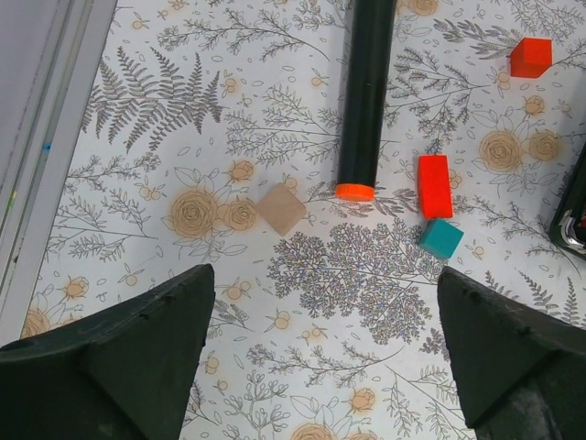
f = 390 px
I need the depth offset of the spot at pixel (153, 256) relative to the spot at pixel (55, 403), please. Use inches. Just the number. 11.2
depth of the spot at pixel (363, 287)
Use inches. Just the number. 13.1
Depth reading at the spot at pixel (434, 95) in inches? Just the number. 13.9
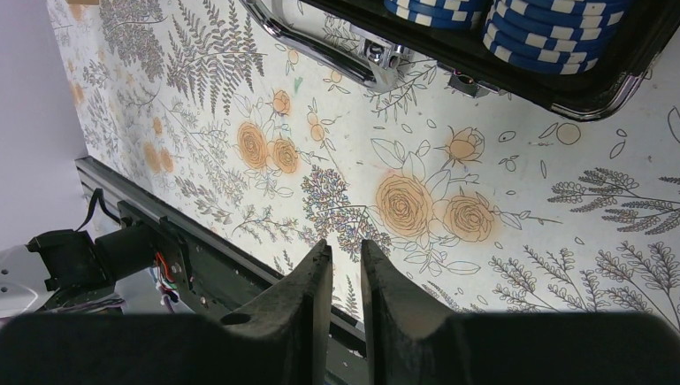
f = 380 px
I need the depth offset of the spot at pixel (48, 123) relative to the spot at pixel (123, 153), please. Use inches. Just the number. 5.6
depth of the spot at pixel (79, 55)
Use inches. Just the number. 20.8
Depth reading at the spot at pixel (520, 304) in inches? Just the number. 7.7
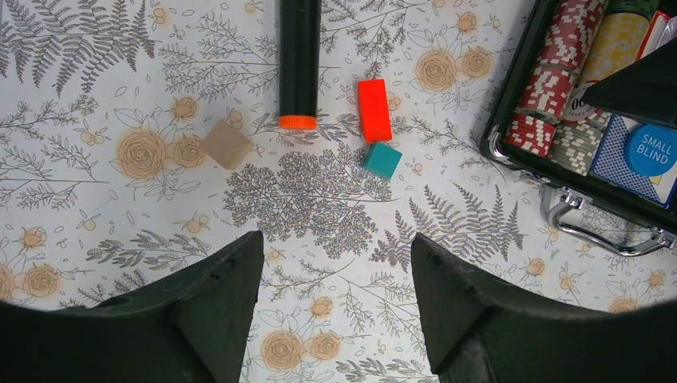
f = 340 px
I need the depth offset of the spot at pixel (457, 158) relative to the spot at pixel (549, 322), please. Use inches. Just the number. 11.1
depth of the spot at pixel (405, 291)
Use inches. Just the number. 13.2
Depth reading at the spot at pixel (571, 223) in inches? Just the number. 13.8
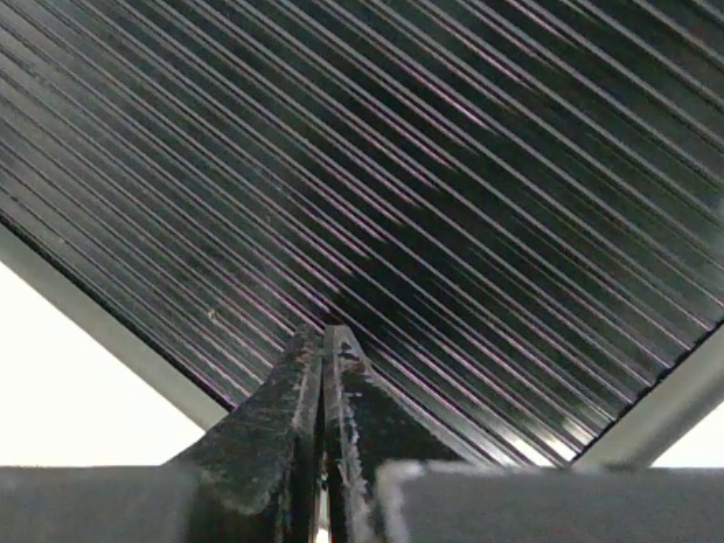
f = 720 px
depth of the spot at pixel (124, 238)
Use inches. Just the number. 6.4
Depth reading at the spot at pixel (439, 533) in inches? Just the number. 1.3
